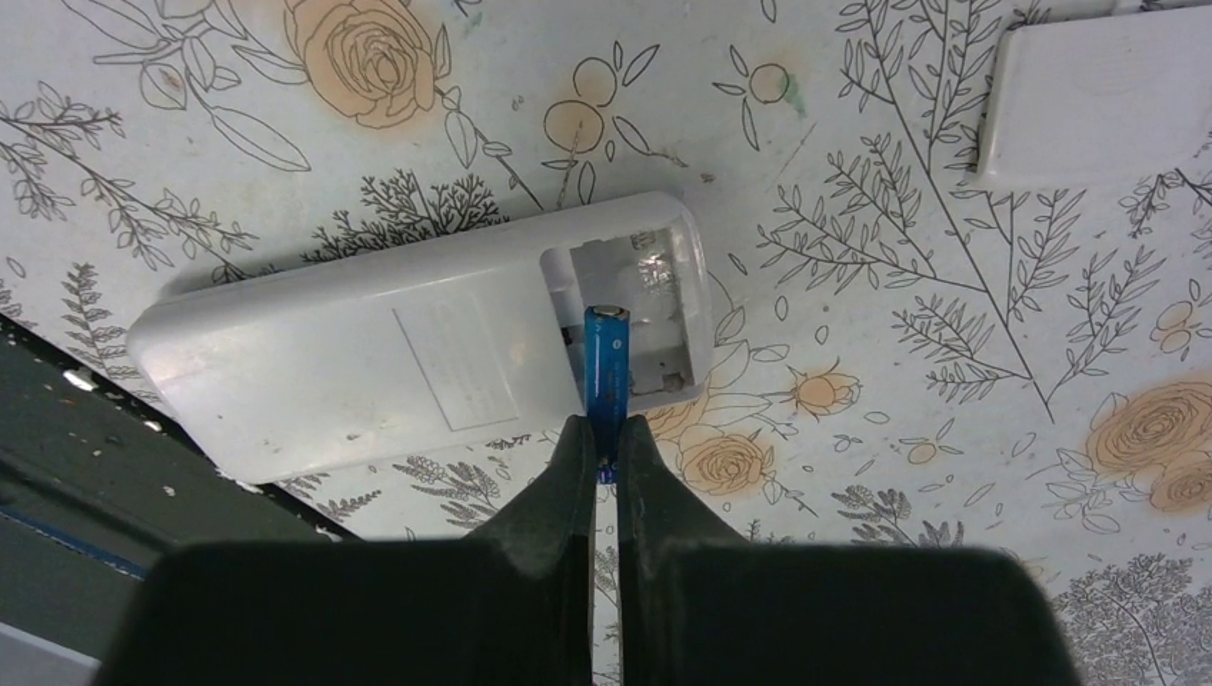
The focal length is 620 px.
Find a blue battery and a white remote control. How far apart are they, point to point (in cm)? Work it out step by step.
Blue battery: at (606, 359), depth ~ 13.7 cm
White remote control: at (372, 359), depth ~ 14.2 cm
Gap in the image plane ~ 5.4 cm
Depth gap = 14.2 - 13.7 = 0.5 cm
Total distance = sqrt(gap in the image plane**2 + depth gap**2) = sqrt(5.4**2 + 0.5**2) = 5.4 cm
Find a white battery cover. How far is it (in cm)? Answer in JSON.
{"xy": [1101, 93], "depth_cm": 13.0}
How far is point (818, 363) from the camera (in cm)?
17.5
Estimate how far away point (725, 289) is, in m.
0.16
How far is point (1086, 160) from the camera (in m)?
0.14
